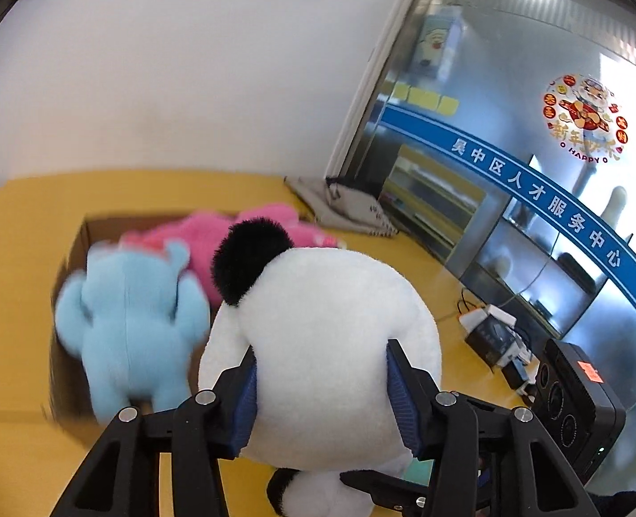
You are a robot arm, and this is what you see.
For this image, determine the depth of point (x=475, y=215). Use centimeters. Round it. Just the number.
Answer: 79
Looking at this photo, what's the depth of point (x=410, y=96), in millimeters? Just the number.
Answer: 930
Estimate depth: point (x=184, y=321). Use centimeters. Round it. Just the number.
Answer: 26
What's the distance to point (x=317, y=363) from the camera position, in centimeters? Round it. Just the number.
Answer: 10
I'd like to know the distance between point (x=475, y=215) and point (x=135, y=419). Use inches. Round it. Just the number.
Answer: 38
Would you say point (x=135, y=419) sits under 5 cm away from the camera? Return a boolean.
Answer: false
